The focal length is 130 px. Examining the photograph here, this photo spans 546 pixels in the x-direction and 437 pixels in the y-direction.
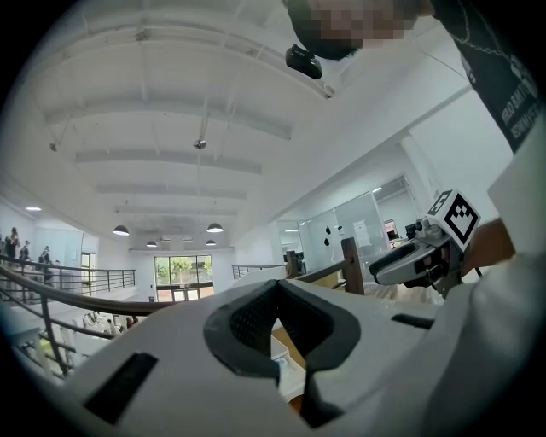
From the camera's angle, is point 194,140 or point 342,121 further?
point 194,140

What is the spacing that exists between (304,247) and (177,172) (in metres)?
4.958

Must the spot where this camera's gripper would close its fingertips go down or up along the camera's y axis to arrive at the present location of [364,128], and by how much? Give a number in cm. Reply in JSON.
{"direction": "up", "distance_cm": 121.8}

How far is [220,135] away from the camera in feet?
8.303

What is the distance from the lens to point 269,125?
2.409m

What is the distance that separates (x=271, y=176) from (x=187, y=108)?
2417 millimetres

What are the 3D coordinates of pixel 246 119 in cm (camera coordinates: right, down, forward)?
(-55.5, -191.1, 216.1)

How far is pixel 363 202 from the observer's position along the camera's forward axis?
10.390 feet

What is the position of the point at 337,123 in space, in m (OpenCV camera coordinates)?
(0.989, -1.464, 1.638)

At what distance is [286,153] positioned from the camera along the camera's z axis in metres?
2.793

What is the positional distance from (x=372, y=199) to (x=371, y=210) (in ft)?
0.983

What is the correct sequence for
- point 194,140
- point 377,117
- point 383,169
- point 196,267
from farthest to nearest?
point 196,267, point 194,140, point 383,169, point 377,117

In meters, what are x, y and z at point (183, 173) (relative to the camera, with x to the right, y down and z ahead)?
(-2.779, -1.322, 3.380)

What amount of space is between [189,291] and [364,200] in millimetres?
9260

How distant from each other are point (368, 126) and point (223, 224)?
7244 millimetres

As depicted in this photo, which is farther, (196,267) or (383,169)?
(196,267)

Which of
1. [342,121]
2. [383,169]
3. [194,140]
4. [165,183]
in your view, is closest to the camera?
[342,121]

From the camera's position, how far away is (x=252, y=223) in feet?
14.691

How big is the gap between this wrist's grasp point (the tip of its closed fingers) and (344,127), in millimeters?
2243

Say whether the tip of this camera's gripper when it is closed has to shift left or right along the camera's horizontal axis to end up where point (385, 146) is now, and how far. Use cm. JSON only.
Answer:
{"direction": "right", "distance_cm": 137.6}

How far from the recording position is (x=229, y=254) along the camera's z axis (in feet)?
24.777

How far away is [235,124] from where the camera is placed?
2.072 meters

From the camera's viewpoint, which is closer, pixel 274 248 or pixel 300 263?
pixel 274 248

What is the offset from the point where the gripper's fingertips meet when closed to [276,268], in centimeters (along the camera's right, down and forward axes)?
(4.6, 103.8, 248.3)

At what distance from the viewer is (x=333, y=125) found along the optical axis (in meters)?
1.698

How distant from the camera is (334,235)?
13.127 ft

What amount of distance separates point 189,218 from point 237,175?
11.998 ft
